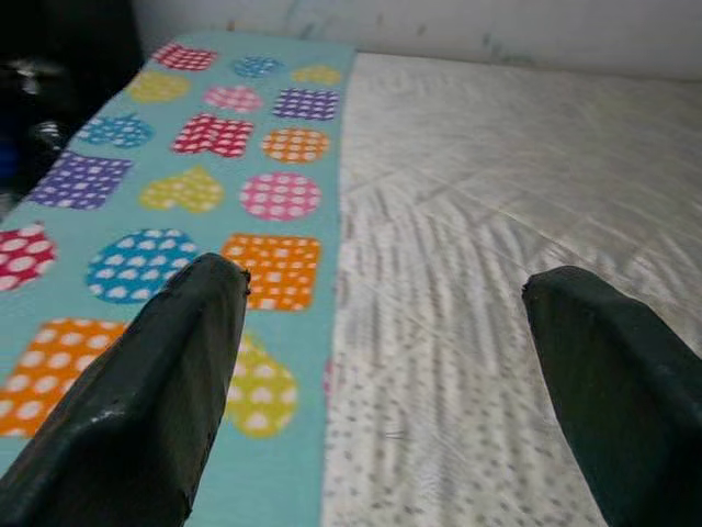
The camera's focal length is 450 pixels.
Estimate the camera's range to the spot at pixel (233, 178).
75.3cm
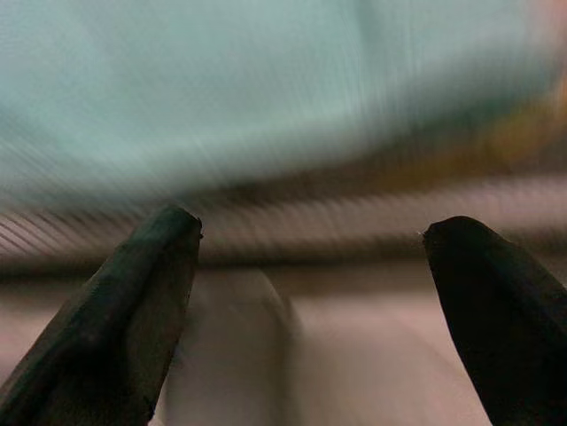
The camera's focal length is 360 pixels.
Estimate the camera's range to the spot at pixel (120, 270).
6.6cm
